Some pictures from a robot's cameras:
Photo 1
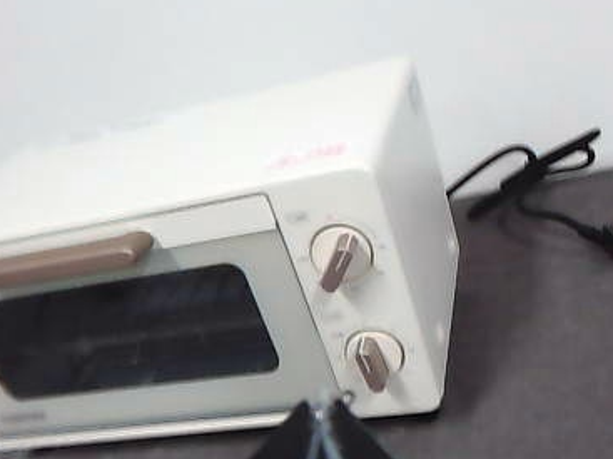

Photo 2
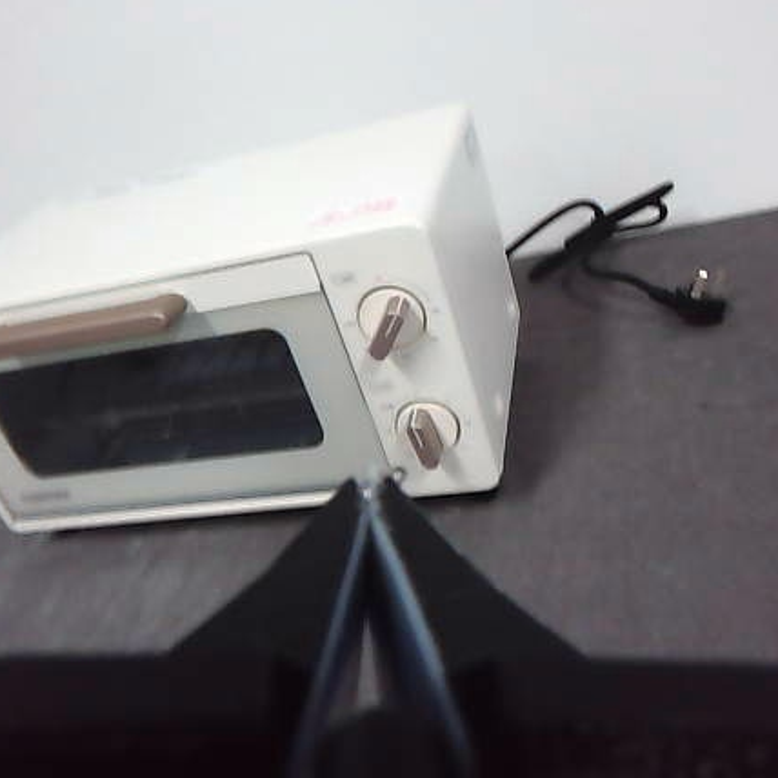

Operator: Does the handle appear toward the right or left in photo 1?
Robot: Left.
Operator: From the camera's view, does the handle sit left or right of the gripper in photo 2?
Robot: Left.
